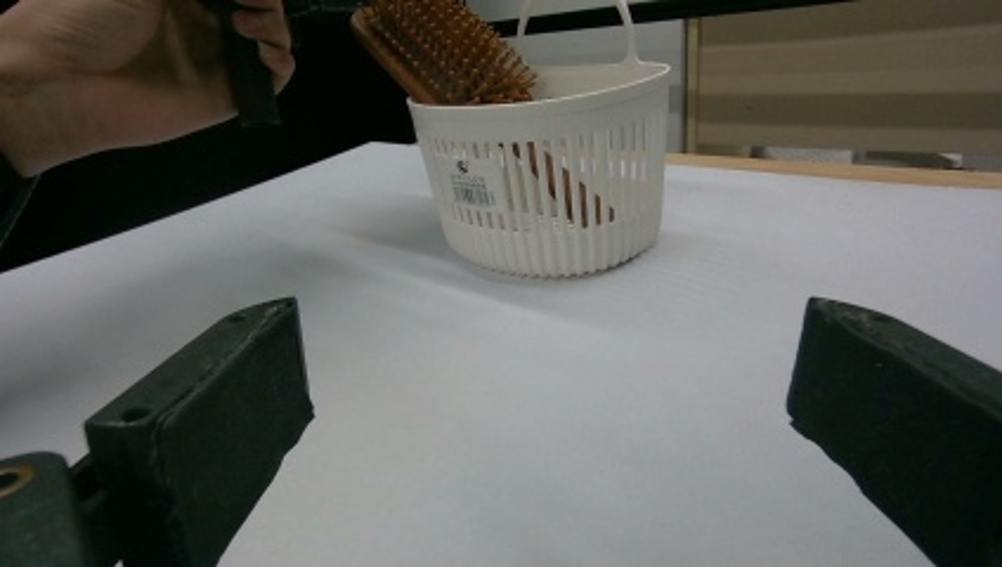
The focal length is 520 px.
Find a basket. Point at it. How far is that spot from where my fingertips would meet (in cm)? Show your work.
Where the fingertips would meet: pixel (540, 313), depth ≈ 11.2 cm
Basket: pixel (544, 166), depth ≈ 26.4 cm
Forward = object depth - fingertip depth = 26.4 - 11.2 = 15.2 cm
Right of the fingertips ≈ 1.4 cm
Down from the fingertips ≈ -6.6 cm
Total distance = √(forward² + right² + down²) = √(15.2² + 1.4² + (-6.6)²) = 16.6 cm
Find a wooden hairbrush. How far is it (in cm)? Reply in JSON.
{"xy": [443, 53], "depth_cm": 32.5}
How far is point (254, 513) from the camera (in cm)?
18.1
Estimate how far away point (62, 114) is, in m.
0.267
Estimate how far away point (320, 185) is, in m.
0.555
